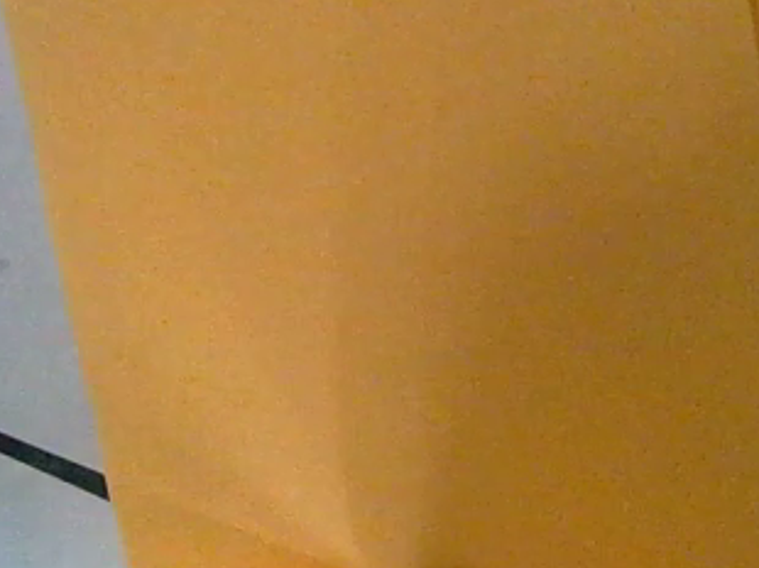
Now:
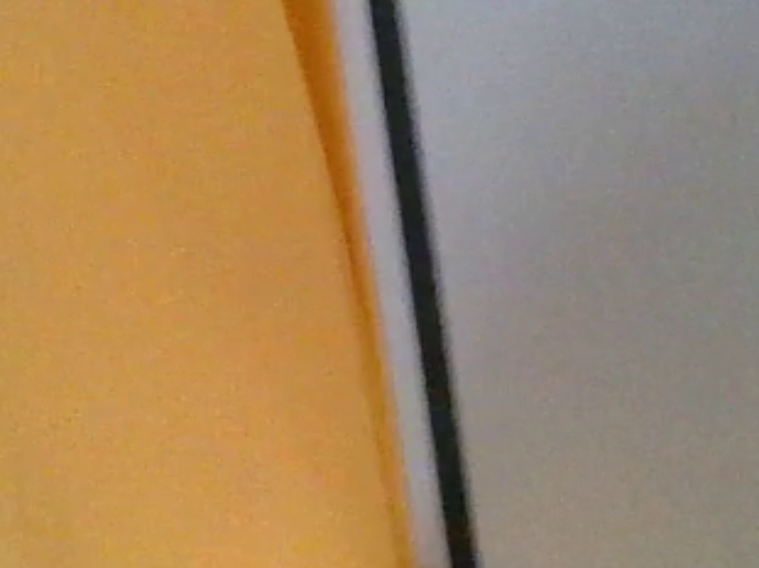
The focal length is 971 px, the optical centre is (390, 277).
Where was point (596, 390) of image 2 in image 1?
out of view
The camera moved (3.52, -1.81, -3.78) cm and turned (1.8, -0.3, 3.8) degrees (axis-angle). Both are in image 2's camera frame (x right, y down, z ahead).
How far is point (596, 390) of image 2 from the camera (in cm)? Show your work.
Same point in image 1: out of view, so can't triangulate
Depth ≈ 7.5 cm
